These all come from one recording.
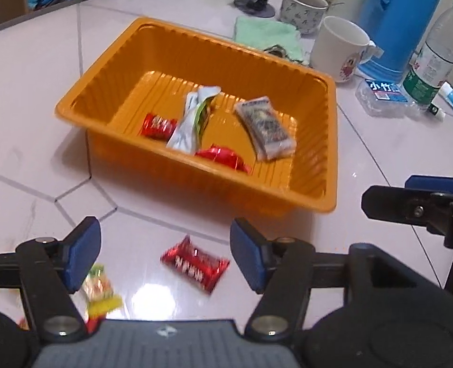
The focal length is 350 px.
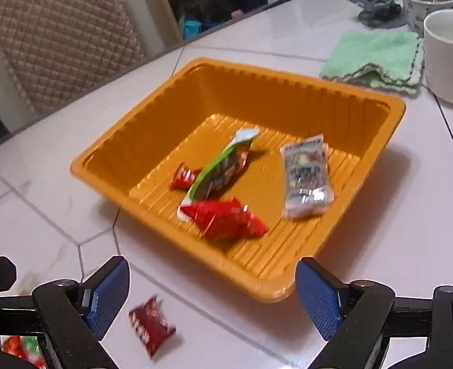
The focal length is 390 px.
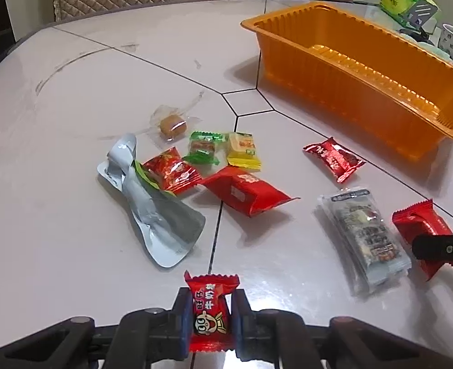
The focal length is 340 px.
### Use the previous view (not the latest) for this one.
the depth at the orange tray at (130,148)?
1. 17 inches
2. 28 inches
1.

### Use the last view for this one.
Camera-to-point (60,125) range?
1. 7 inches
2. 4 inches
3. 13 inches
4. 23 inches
3.

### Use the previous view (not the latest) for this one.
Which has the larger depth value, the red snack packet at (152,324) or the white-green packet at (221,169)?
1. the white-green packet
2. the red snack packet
1.

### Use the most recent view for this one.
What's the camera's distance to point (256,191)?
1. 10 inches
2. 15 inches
1.

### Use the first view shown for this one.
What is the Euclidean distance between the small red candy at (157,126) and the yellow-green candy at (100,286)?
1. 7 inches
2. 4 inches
1.

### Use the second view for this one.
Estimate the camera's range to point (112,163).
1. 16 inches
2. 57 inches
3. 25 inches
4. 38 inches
1.

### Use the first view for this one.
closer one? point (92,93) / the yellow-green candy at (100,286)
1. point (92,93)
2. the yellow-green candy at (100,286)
2.

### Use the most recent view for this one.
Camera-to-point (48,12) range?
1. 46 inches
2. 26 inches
1.

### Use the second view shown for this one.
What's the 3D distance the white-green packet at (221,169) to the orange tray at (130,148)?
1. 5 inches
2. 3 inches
1.

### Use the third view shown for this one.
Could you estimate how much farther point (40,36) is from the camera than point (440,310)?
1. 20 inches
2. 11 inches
2.

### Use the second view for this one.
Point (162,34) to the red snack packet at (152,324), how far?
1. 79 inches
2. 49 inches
2.

